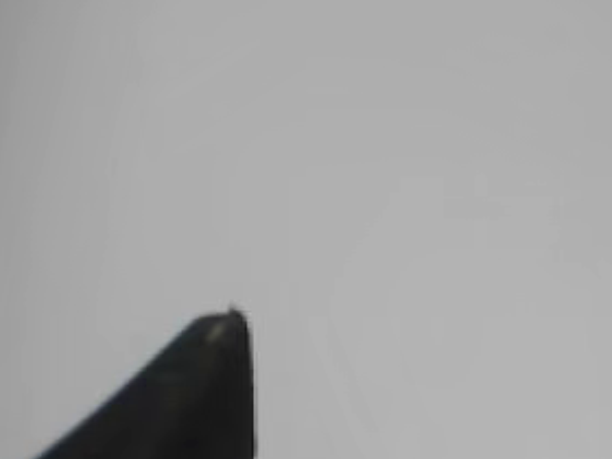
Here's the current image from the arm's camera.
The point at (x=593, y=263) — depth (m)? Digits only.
0.373
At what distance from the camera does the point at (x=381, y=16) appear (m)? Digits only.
0.468
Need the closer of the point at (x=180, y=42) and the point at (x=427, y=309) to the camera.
point at (x=427, y=309)
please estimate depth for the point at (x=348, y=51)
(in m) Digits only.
0.462
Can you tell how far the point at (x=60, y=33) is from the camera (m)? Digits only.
0.523
